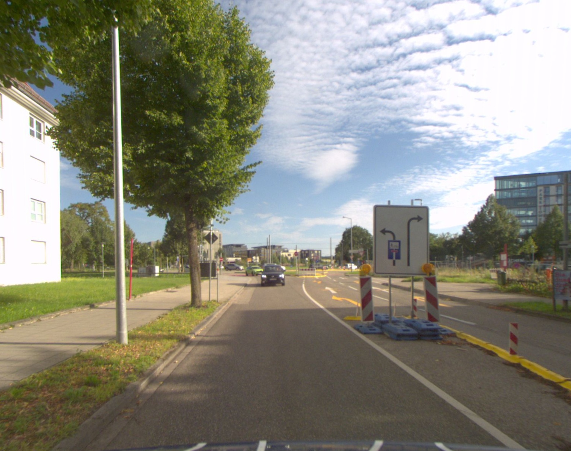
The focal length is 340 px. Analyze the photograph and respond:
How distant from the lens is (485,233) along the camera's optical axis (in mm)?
68395

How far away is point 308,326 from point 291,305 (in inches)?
194

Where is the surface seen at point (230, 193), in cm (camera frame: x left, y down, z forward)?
(178, -95, 1093)

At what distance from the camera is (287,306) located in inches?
540

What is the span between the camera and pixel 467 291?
18139mm

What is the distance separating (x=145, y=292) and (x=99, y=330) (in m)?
8.69

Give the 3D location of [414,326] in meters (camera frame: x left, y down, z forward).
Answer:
(-3.44, 2.74, 9.22)

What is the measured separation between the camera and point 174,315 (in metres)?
10.2

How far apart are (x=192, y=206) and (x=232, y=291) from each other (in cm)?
1110

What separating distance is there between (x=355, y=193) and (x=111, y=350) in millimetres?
6069

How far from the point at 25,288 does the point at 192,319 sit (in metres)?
13.3

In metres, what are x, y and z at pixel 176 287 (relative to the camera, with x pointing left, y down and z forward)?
(7.09, 4.01, 21.47)

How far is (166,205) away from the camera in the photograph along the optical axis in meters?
11.5

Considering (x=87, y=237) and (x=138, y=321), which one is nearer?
(x=138, y=321)

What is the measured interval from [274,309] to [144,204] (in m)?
5.94

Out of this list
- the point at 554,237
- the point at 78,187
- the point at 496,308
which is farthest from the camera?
the point at 554,237

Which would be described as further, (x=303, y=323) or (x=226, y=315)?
(x=226, y=315)

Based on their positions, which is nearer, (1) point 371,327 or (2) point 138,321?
(1) point 371,327

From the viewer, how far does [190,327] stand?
874cm

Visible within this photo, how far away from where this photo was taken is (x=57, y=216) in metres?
23.7

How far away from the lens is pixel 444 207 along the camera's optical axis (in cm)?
771

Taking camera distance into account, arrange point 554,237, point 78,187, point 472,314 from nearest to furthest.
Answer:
point 78,187
point 472,314
point 554,237

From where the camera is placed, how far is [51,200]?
23.1 metres
